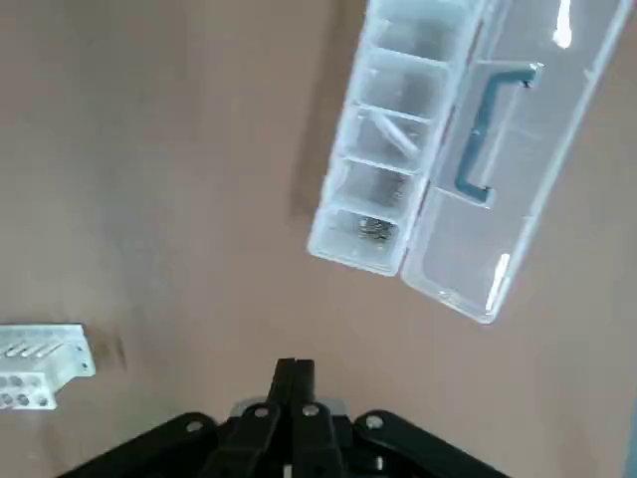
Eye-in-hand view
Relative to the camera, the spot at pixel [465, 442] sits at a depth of 60.6 centimeters.
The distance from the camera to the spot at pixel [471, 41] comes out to 36.7 centimeters.
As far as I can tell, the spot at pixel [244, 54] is 50.3 centimeters from the camera.
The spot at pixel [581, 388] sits 54.8 centimeters from the camera.
